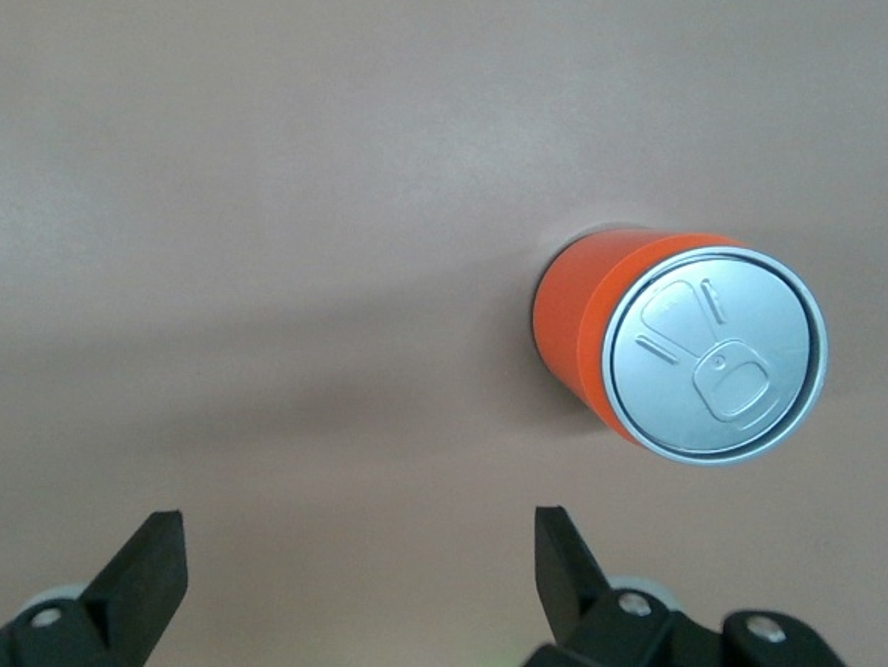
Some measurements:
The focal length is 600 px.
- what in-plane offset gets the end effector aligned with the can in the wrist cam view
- 22.5 cm to the right, then 0.1 cm up.
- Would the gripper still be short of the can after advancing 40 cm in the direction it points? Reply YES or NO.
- NO.
